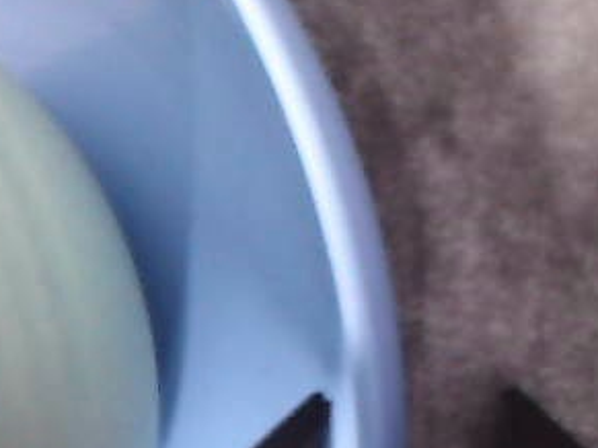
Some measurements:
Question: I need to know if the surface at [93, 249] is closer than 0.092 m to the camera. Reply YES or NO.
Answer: NO

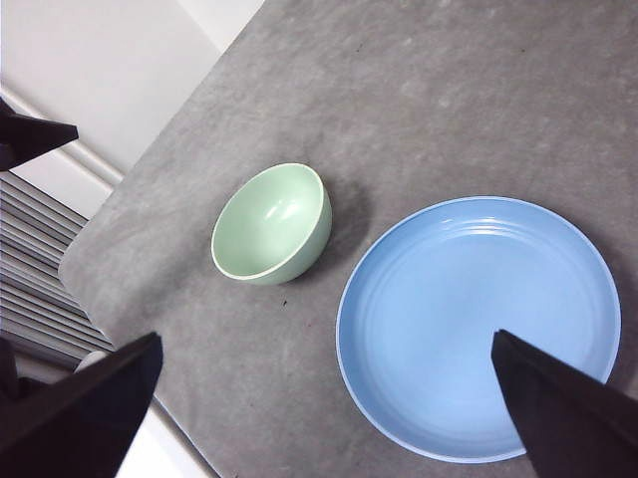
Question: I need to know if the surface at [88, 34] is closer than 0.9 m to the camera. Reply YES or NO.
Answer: NO

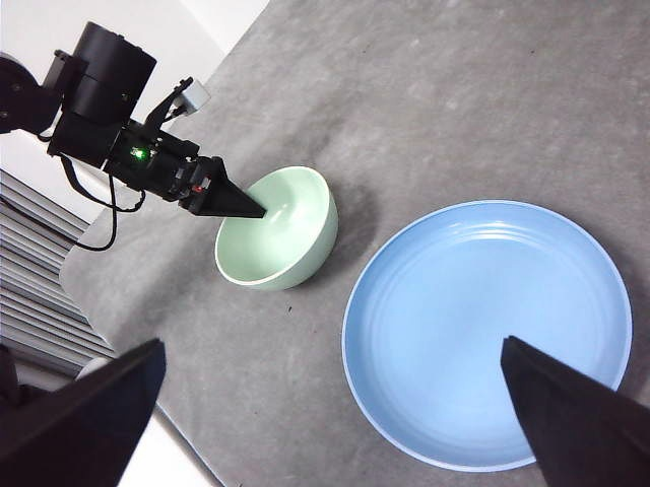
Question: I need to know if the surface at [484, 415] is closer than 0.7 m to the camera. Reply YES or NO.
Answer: YES

